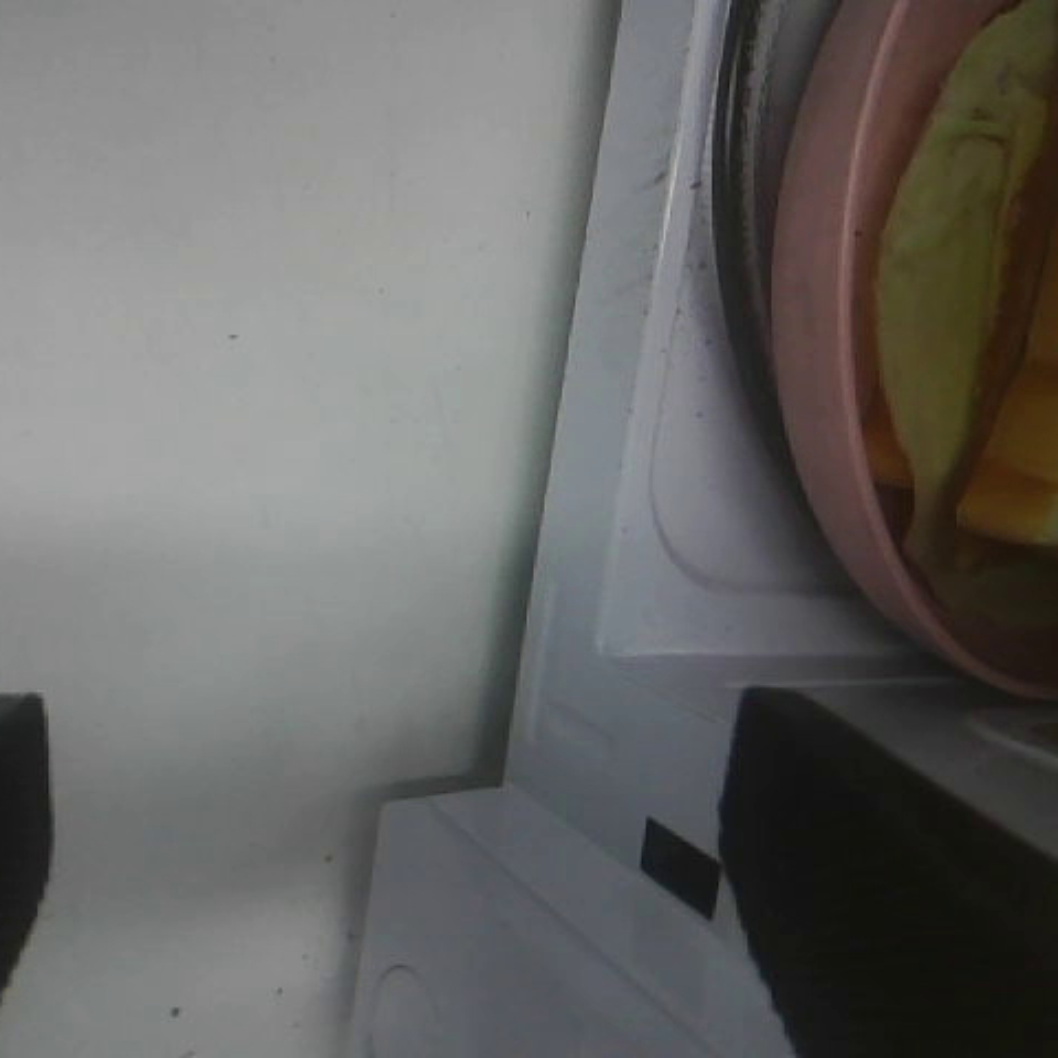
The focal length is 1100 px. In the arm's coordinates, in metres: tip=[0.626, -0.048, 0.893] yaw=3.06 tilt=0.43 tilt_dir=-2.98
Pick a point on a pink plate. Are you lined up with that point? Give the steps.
Pink plate: pixel (887, 56)
Going straight down, the gripper lands at: (116, 470)
Error right in the picture ≈ 0.137 m
Error up in the picture ≈ 0.087 m
Picture right, in the arm's axes = (cos(yaw), sin(yaw)) = (cos(3.06), sin(3.06)) = (-0.997, 0.082)
Picture up, in the arm's axes = (-sin(yaw), cos(yaw)) = (-0.082, -0.997)
Move = error right * picture right + error up * picture up = 0.137 * (-0.997, 0.082) + 0.087 * (-0.082, -0.997) = (-0.144, -0.076) m
Target = tip + move = (0.626, -0.048) + (-0.144, -0.076) = (0.482, -0.124) m
Length of the move = sqrt((-0.144)^2 + (-0.076)^2) = 0.163 m
Lined up (within 0.02 m)? 0.163 >= 0.02, so no
